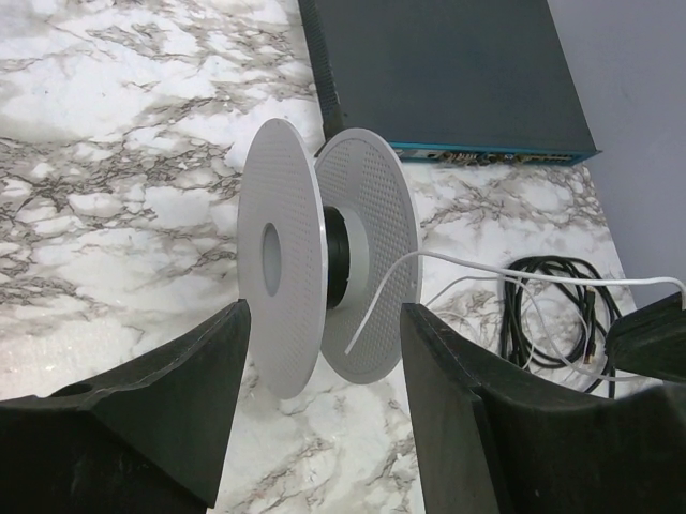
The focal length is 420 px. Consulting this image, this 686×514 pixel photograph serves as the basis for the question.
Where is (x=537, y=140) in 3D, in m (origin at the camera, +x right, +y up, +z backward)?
(0.269, 0.171, -0.586)

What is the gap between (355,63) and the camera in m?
0.471

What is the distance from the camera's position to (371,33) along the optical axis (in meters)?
0.494

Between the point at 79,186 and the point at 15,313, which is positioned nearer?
the point at 15,313

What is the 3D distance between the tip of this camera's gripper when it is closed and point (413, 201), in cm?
12.9

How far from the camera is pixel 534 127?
592 mm

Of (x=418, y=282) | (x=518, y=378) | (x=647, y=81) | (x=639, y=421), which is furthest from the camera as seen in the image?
(x=647, y=81)

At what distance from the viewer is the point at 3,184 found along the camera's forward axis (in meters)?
0.333

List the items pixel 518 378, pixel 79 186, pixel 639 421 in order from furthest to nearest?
pixel 79 186, pixel 518 378, pixel 639 421

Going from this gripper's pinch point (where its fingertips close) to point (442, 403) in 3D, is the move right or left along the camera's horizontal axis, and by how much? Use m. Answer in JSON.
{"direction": "right", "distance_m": 0.027}

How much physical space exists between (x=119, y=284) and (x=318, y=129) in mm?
268

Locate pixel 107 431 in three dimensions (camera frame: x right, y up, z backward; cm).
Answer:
(-3.3, -2.4, -5.8)

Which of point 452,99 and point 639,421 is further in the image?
point 452,99

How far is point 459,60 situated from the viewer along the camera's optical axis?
1.814 ft

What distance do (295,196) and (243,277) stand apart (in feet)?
0.478

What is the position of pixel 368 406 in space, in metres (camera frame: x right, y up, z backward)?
(0.023, -0.146, -0.425)

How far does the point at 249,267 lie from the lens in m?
0.358

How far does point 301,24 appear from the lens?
20.01 inches

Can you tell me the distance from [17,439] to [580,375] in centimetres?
65.0

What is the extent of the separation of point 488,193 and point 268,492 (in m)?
0.452

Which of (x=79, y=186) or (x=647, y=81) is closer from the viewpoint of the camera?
(x=79, y=186)

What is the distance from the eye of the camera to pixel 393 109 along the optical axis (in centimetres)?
48.0

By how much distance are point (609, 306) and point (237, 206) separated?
561 millimetres

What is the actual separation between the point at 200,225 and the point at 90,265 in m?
0.098

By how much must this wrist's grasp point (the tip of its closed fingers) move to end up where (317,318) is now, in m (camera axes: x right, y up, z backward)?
(-0.009, -0.012, -0.083)

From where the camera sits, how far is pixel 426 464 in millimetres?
108

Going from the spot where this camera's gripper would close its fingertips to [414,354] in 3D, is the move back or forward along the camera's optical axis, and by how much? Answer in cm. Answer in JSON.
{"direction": "back", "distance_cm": 2.4}
